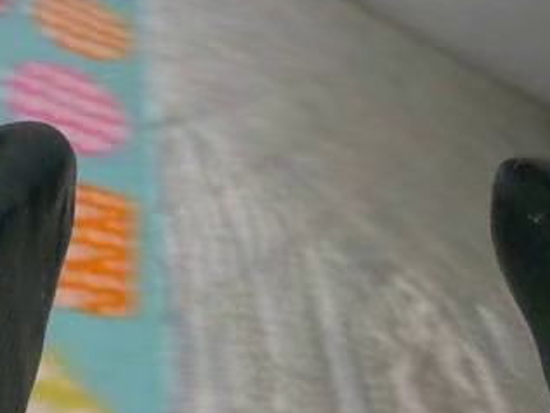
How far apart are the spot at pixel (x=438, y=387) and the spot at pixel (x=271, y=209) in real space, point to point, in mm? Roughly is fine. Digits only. 247
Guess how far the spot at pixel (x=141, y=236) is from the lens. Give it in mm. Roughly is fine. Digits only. 639
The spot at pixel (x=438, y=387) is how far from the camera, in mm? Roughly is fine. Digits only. 739
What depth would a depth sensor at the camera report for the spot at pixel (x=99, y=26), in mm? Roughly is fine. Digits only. 832
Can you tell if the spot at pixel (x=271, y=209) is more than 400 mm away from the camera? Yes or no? yes
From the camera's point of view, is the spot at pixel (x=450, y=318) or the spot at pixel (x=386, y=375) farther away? spot at pixel (x=450, y=318)
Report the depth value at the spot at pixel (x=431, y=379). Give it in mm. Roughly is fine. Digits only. 741
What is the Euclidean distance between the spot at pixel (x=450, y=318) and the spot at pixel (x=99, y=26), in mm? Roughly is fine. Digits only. 536
